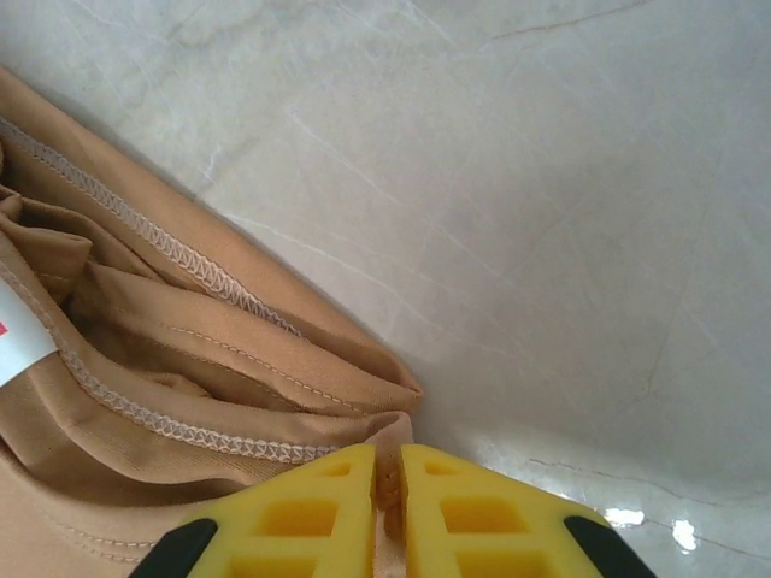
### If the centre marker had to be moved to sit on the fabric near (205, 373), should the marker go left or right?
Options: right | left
left

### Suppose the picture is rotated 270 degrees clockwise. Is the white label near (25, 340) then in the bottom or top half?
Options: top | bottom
bottom

